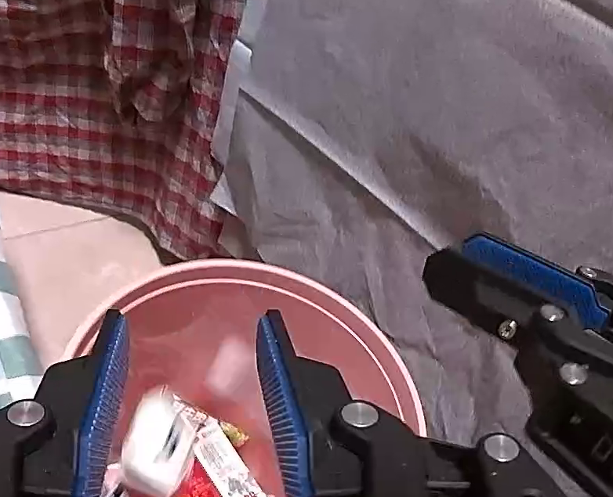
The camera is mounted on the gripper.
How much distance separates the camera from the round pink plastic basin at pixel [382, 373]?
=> ~36.4 cm
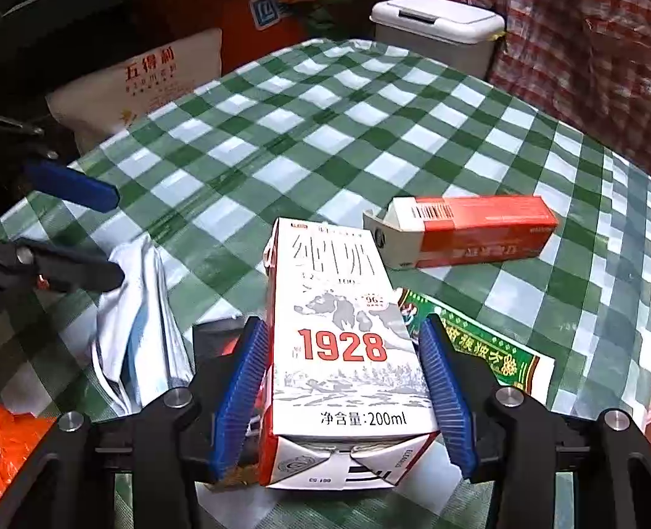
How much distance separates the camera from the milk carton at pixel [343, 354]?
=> ~11.2 cm
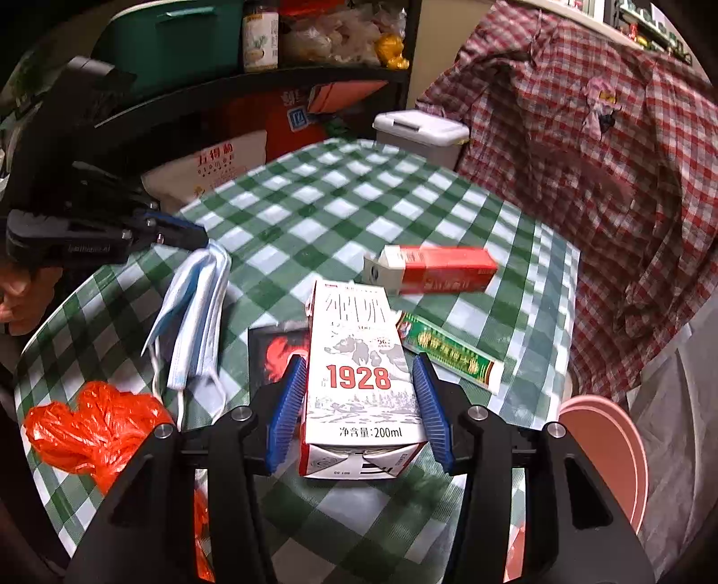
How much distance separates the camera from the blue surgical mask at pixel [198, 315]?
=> ~16.1 cm
